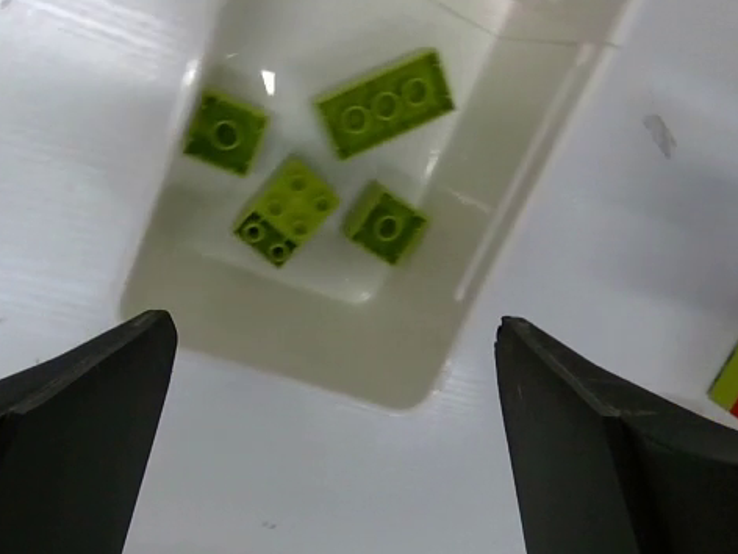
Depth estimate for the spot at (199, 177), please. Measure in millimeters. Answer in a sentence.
Seen from the camera, the spot at (199, 177) lies at a depth of 300 millimetres.
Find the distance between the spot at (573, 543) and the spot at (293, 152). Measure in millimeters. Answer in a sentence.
The Euclidean distance from the spot at (573, 543) to the spot at (293, 152) measures 247 millimetres.
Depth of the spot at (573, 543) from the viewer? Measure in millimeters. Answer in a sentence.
The range from the camera to the spot at (573, 543) is 95 millimetres.
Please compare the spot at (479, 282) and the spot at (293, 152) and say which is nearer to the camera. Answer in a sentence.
Between the spot at (479, 282) and the spot at (293, 152), the one that comes first in depth is the spot at (479, 282).
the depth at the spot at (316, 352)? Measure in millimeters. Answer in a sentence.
Measured from the camera, the spot at (316, 352) is 284 millimetres away.
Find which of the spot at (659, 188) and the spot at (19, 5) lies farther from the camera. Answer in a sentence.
For the spot at (659, 188) versus the spot at (19, 5), the deeper object is the spot at (659, 188).
